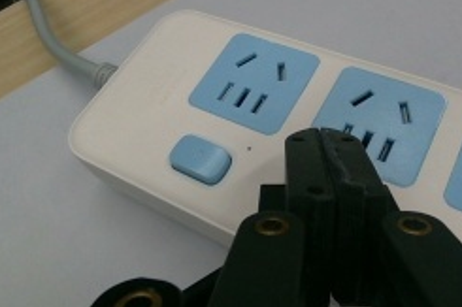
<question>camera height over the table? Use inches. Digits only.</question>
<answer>5.3</answer>
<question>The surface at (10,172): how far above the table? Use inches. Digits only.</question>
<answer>0.0</answer>
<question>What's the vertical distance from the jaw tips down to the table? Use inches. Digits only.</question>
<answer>1.4</answer>
